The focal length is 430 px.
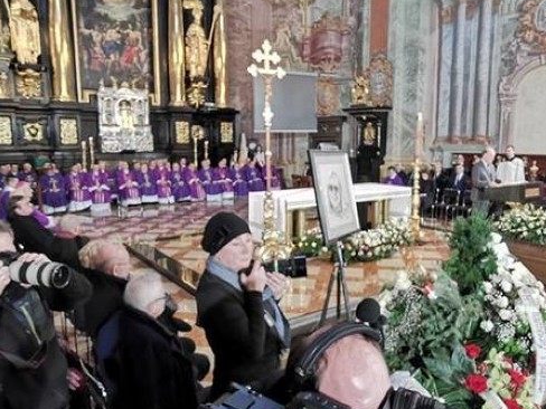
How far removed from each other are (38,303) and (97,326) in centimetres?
59

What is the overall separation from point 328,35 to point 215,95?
502cm

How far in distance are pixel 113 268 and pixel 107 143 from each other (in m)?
13.7

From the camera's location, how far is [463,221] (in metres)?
2.48

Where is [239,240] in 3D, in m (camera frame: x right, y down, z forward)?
(-0.16, 0.18, 2.15)

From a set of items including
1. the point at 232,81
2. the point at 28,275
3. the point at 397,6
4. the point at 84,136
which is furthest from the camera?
the point at 232,81

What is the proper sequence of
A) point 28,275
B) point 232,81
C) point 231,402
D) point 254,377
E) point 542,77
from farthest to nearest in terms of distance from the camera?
point 232,81 > point 542,77 > point 254,377 > point 28,275 > point 231,402

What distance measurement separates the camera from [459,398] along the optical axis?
6.18 ft

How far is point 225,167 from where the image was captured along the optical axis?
48.2 feet

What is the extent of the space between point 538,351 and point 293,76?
11.1 meters

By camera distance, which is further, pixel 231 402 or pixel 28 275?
pixel 28 275

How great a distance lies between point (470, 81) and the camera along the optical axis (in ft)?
38.5

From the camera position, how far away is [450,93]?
39.8 feet

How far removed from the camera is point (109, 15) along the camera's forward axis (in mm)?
15159

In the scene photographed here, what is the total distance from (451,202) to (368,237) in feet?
13.6

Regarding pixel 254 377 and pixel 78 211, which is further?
pixel 78 211

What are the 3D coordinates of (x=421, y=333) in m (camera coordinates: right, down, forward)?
(0.71, 0.62, 2.06)

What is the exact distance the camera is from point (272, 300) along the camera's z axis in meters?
2.43

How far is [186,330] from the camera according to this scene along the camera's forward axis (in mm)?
2528

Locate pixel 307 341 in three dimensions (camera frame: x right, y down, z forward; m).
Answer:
(0.10, 0.40, 1.25)

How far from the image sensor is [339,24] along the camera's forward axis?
569 inches

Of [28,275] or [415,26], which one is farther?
[415,26]

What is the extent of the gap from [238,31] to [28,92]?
812cm
